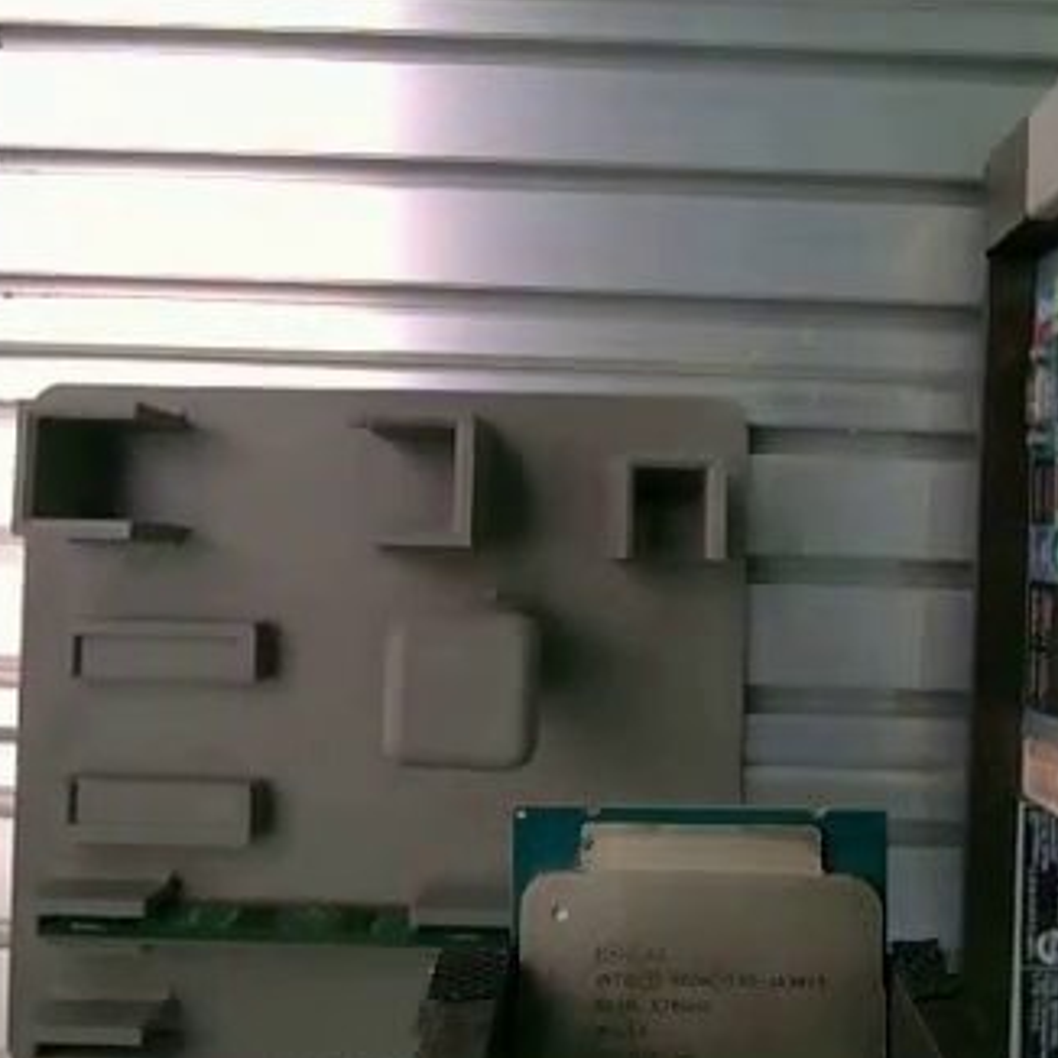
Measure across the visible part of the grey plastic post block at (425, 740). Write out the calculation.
Physical span: about 21.8 cm
Edges: (22, 734), (742, 746)
Apparent span = sqrt((742 - 22)^2 + (746 - 734)^2) = 720 px
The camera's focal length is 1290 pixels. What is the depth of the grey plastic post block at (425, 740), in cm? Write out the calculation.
Distance from the camera = focal length * physical span / apparent span = 1290 * 21.8 / 720 = 39.1 cm
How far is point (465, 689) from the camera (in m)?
0.25
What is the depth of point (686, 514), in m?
0.38
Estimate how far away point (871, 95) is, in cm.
40.3
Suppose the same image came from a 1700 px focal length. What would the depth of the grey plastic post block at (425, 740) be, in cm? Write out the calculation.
Distance from the camera = focal length * physical span / apparent span = 1700 * 21.8 / 720 = 51.5 cm
